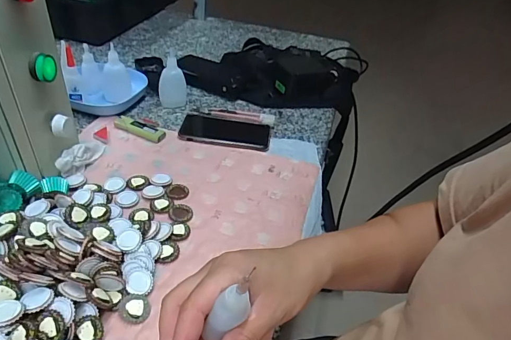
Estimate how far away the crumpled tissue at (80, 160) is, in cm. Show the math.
Edge pixels: (58, 171), (101, 142)
True size across the line of sight ≈ 6.8 cm
Size in the image = √((101 - 58)² + (171 - 142)²) = 52 px
Focal length ≈ 380 px
Depth = focal length × true size / size in the image = 380 × 6.8 / 52 = 49.7 cm
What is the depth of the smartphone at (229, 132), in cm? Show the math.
Edge pixels: (180, 125), (270, 138)
True size across the line of sight ≈ 14.2 cm
Size in the image = √((270 - 180)² + (138 - 125)²) = 91 px
Depth = focal length × true size / size in the image = 380 × 14.2 / 91 = 59.3 cm
